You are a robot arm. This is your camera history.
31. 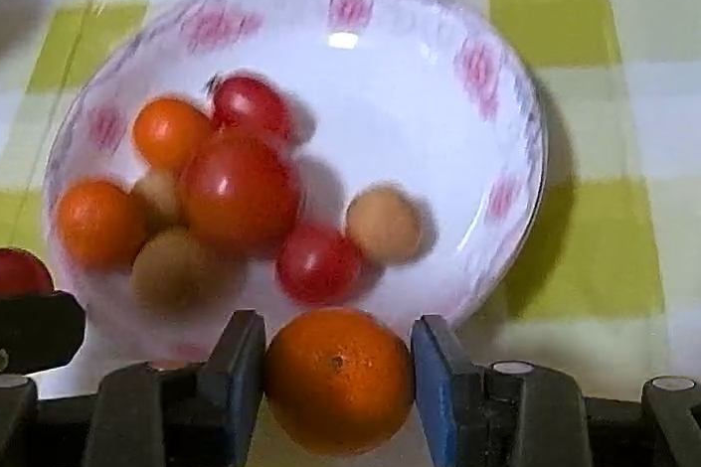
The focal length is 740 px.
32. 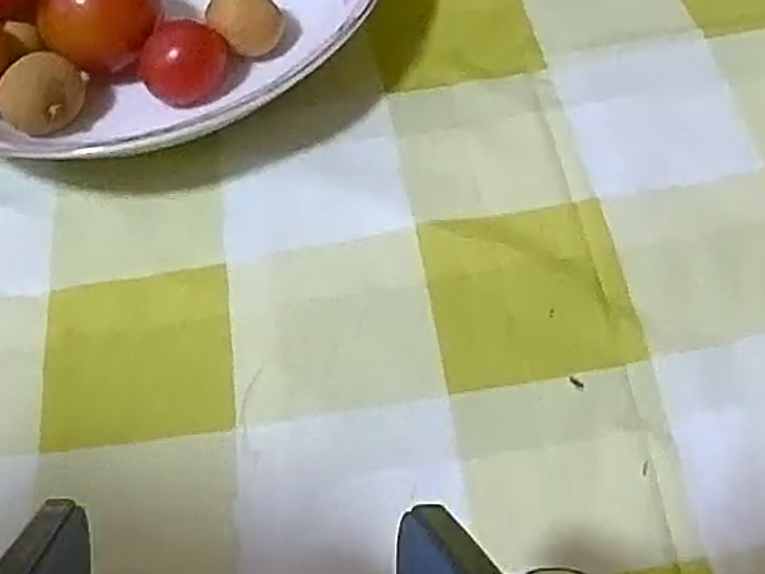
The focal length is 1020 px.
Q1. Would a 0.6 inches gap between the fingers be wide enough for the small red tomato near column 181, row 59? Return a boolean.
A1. False

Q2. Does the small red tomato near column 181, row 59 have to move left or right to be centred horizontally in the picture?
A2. right

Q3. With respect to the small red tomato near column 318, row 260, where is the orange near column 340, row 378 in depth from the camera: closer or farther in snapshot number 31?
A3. closer

